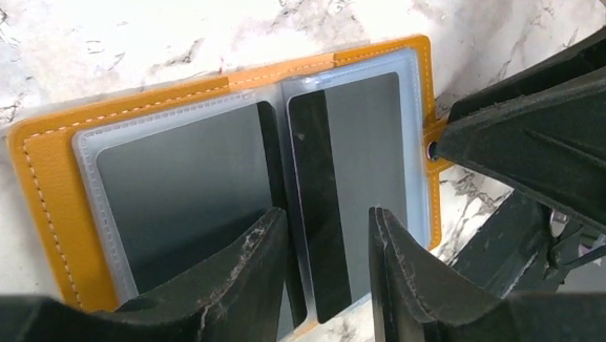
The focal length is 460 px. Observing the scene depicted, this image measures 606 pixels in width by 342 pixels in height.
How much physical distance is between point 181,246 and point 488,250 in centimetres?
20.2

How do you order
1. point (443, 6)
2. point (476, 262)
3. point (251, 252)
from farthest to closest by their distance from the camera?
point (476, 262), point (443, 6), point (251, 252)

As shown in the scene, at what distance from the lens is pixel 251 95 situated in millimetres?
144

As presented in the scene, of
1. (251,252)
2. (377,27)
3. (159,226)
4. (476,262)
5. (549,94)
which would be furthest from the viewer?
(476,262)

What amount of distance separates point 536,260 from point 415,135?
184mm

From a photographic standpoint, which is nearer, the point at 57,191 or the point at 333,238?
the point at 57,191

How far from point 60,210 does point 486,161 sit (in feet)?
0.48

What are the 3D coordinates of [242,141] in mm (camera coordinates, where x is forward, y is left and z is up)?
(144, 19, 9)

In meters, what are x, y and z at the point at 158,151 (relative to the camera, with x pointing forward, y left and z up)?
(0.128, 0.039, 0.005)

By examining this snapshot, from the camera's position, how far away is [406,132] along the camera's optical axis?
0.19 meters

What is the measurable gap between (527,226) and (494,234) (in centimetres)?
4.4

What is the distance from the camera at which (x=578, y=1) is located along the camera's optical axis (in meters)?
0.29

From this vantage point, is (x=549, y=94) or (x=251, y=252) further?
(x=549, y=94)

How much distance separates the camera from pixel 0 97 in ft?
0.36

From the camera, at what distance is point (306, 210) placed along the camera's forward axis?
16.3cm

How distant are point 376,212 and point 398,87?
67 millimetres

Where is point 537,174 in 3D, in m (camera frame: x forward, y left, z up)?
(0.169, -0.091, -0.002)

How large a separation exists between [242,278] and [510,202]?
235 mm

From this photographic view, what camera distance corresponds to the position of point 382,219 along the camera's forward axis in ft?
0.42

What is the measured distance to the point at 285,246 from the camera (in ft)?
0.45

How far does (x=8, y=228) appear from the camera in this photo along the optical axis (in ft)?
0.38

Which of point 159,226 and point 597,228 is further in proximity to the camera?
point 597,228

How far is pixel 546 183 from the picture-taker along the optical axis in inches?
6.61
